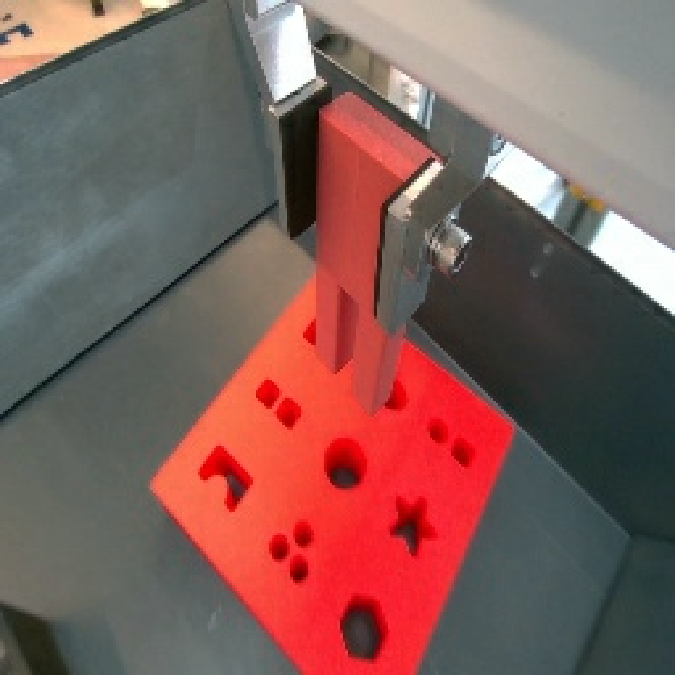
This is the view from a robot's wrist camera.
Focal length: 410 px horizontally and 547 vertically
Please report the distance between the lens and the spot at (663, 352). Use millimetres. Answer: 317 millimetres
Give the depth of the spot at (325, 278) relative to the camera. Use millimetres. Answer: 171 millimetres
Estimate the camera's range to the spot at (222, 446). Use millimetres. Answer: 361 millimetres
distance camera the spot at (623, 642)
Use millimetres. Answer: 328 millimetres
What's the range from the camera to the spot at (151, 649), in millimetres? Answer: 334 millimetres
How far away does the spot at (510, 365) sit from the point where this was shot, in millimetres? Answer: 417 millimetres
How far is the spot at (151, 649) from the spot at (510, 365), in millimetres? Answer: 380 millimetres
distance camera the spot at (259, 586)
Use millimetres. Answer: 311 millimetres
